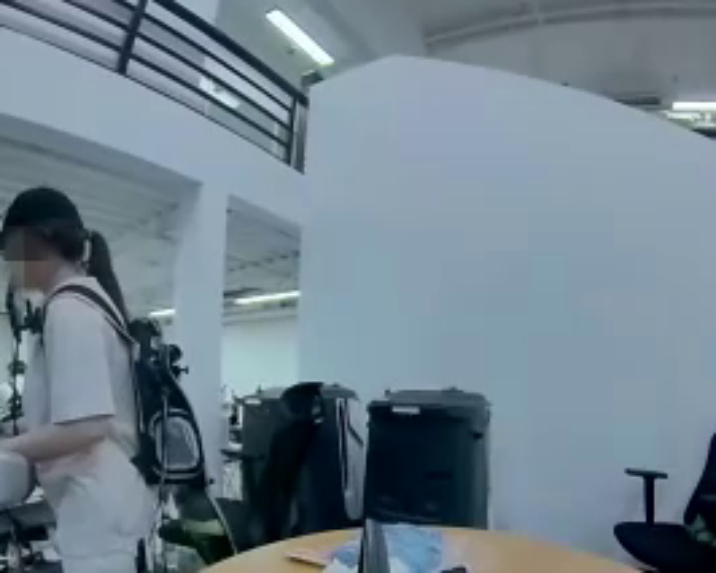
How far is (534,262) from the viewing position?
220.8cm

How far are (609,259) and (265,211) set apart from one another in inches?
83.95

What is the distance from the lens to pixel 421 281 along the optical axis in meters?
2.486

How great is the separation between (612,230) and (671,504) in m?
1.521

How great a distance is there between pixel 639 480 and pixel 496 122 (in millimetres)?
2244

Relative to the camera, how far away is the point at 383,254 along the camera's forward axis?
264.9cm

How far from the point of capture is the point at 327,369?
2.669 metres

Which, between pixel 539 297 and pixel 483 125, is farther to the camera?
pixel 483 125

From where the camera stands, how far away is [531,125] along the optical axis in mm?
2418

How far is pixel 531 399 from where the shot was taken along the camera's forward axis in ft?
6.637

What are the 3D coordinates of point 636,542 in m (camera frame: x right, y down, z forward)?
(1.269, 1.062, 1.324)

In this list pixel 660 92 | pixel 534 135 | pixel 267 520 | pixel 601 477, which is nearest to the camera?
pixel 267 520

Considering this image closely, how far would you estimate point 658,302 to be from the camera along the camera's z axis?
6.129 feet

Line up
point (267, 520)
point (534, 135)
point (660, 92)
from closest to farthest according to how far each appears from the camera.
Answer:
1. point (267, 520)
2. point (534, 135)
3. point (660, 92)

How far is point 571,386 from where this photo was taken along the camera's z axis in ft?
6.402

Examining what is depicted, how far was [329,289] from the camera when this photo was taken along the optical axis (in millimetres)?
2797

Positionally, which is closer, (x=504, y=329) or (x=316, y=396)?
(x=316, y=396)

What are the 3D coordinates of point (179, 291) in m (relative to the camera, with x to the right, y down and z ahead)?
(-1.061, -0.005, 2.412)

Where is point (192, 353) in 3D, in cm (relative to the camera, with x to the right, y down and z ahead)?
(-96.1, 35.0, 229.2)

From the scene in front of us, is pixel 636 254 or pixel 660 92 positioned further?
pixel 660 92

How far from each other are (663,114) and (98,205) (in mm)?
6744

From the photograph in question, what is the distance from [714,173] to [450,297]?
1677mm

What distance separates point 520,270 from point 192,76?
8.076 feet
